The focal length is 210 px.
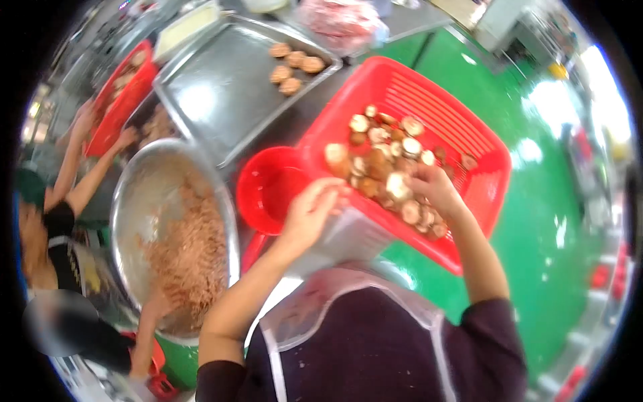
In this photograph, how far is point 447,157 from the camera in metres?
0.534

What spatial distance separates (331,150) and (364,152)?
110 mm

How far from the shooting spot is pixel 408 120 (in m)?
0.525

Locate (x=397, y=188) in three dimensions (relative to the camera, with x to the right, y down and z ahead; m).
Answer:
(0.122, -0.037, 0.343)

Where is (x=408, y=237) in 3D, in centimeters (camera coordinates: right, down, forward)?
(16.7, 5.7, 39.3)

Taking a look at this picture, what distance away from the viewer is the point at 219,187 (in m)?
0.355

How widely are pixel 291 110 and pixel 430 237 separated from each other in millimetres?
507

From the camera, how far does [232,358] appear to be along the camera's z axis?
0.203 m

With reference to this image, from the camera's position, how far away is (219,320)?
24.0cm

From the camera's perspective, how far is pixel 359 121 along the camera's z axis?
1.646ft

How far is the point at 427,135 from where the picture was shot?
1.721 ft

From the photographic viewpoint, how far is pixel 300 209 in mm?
280

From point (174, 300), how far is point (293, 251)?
0.424 metres

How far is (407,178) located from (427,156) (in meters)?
0.227

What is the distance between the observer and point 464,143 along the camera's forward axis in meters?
0.490

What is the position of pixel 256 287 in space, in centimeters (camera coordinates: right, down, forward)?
(-9.9, 10.9, 26.3)

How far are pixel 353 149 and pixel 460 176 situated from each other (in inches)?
13.68

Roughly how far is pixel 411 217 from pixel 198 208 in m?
0.580
